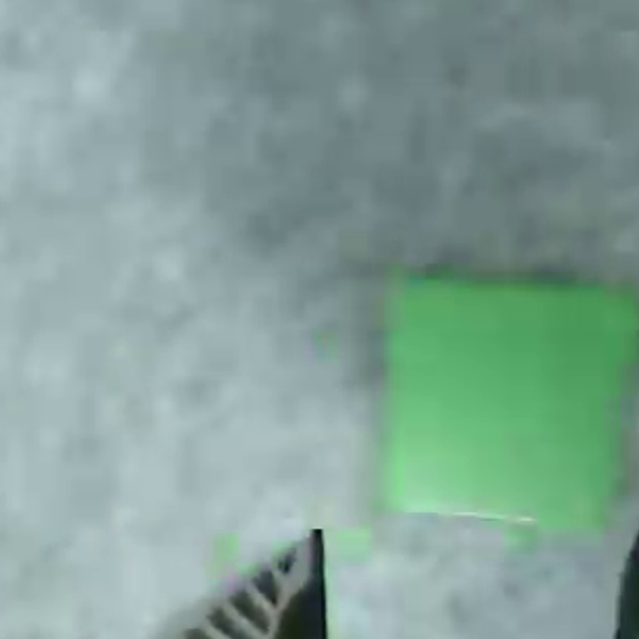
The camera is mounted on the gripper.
Find the true width of the green square at pixel <511, 399>. Give it in centimetres. 3.7
Distance of the green square at pixel <511, 399> from the lens? Give it in centimetres. 13.9
